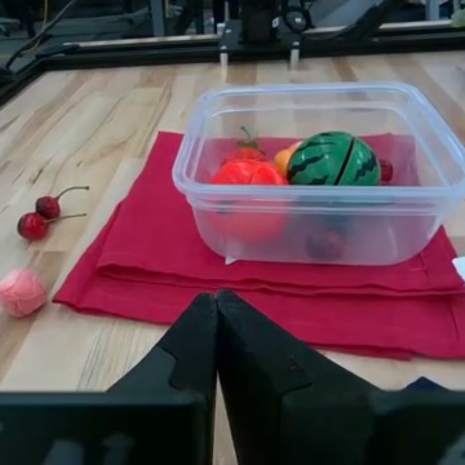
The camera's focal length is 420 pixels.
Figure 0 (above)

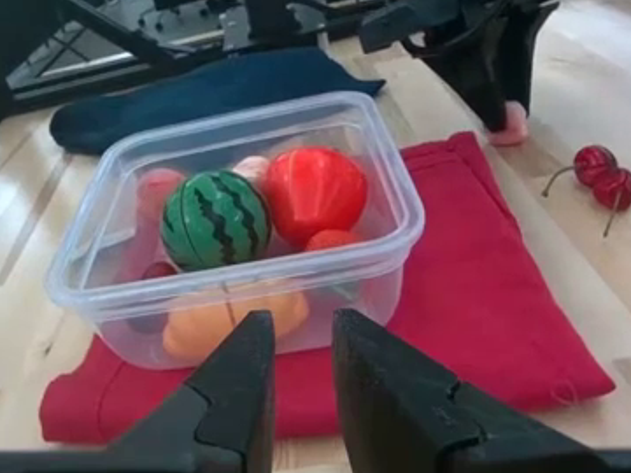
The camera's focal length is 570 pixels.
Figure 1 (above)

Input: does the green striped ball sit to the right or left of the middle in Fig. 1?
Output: left
